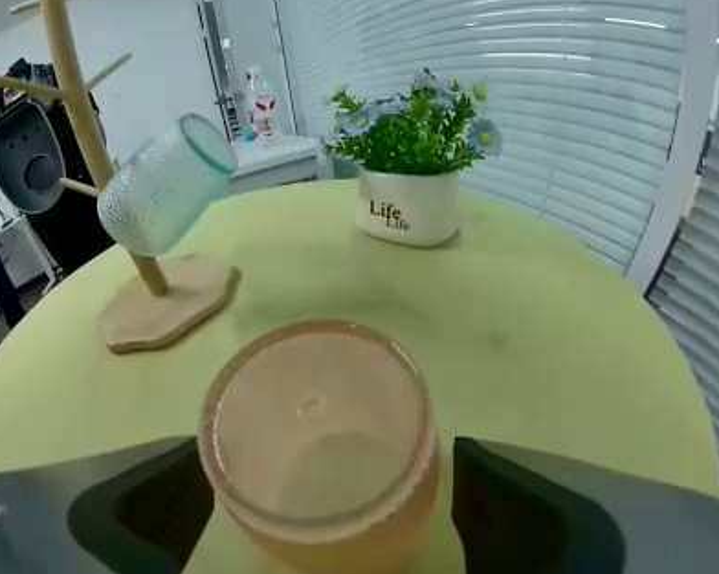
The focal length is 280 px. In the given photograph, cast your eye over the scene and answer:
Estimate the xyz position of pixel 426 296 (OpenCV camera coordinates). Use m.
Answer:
(0.060, 0.008, 0.245)

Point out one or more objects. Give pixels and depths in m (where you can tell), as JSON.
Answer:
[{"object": "wooden mug tree", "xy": [165, 309], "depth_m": 0.234}, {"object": "yellow bench", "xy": [542, 347], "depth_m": 0.188}, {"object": "pale green cup", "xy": [165, 184], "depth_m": 0.166}, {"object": "white-potted plant", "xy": [411, 176], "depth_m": 0.275}, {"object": "orange cup", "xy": [321, 435]}]

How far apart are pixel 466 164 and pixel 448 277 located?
0.398 ft

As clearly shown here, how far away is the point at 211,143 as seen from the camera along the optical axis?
0.599 ft

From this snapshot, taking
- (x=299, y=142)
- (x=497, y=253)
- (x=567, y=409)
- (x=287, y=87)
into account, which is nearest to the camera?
(x=567, y=409)

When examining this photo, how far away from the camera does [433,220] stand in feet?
0.971

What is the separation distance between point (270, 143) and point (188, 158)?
2.243 feet

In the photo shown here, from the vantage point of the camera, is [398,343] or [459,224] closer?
[398,343]

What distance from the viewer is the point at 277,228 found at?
38.8cm

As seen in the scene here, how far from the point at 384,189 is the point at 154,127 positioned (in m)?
2.981

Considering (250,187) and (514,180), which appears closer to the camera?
(514,180)

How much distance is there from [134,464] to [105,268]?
1.480 feet

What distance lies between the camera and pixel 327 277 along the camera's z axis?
0.276 metres

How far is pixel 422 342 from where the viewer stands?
0.201 meters

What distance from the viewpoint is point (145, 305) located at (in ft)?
0.789

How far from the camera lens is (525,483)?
0.063 m

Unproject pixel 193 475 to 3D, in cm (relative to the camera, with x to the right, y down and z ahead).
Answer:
(-6.0, 6.9, 7.8)

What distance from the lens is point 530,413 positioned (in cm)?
14.7
